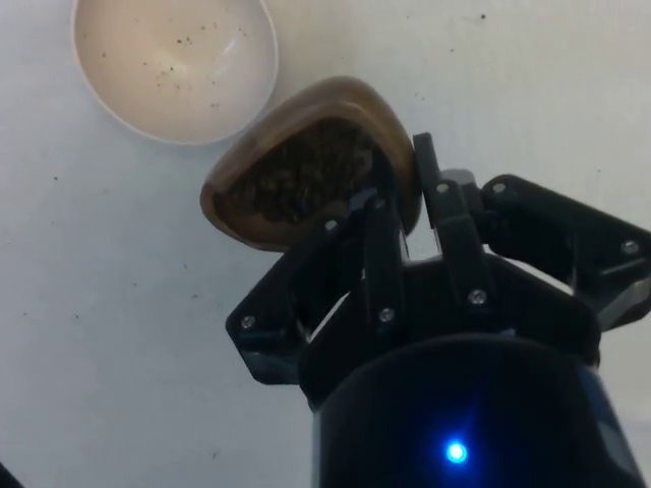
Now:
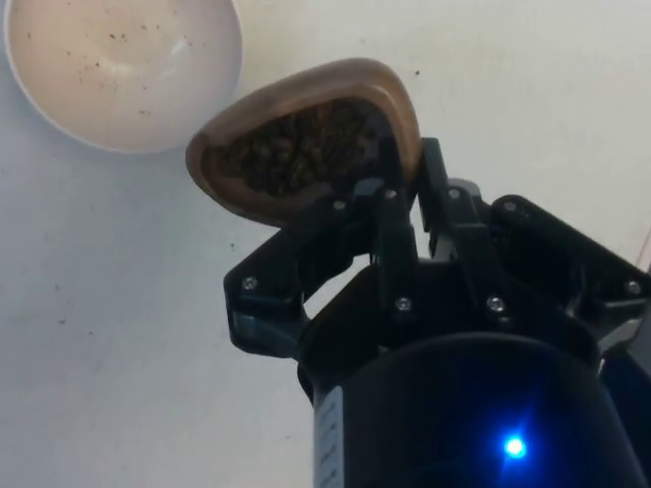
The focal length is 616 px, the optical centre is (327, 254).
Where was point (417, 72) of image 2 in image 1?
[484, 17]
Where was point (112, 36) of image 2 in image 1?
[179, 41]
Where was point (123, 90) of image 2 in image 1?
[196, 88]
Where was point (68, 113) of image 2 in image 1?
[146, 116]
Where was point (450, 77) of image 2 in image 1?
[523, 15]
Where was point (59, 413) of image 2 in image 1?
[208, 376]
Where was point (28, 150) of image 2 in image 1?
[136, 152]
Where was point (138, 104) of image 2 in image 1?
[209, 98]
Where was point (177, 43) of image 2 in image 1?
[234, 36]
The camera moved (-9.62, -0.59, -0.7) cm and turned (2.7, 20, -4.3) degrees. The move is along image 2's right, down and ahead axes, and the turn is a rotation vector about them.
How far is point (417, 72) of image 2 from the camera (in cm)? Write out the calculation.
Same point in image 1: (484, 17)
Lens distortion: small
Corrected for the turn = (484, 17) rotated by (-2.7, -20, 4.3) degrees = (280, 60)
Shift in x = 280 - 417 = -137 px
Pixels from centre = 280 - 327 = -47 px
Depth = (focal length * move right - pixels from centre * move ahead) / shift = (616 * (-9.62) - (-47) * (-0.7)) / (-137) = (-5925.92 - 32.9) / (-137) = -5958.82 / (-137) = 43.5 cm
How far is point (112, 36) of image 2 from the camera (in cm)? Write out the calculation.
Same point in image 1: (179, 41)
Lens distortion: small
Corrected for the turn = (179, 41) rotated by (-2.7, -20, 4.3) degrees = (-56, 22)
Shift in x = -56 - 112 = -168 px
Pixels from centre = -56 - 327 = -383 px
Depth = (focal length * move right - pixels from centre * move ahead) / shift = (616 * (-9.62) - (-383) * (-0.7)) / (-168) = (-5925.92 - 268.1) / (-168) = -6194.02 / (-168) = 36.9 cm
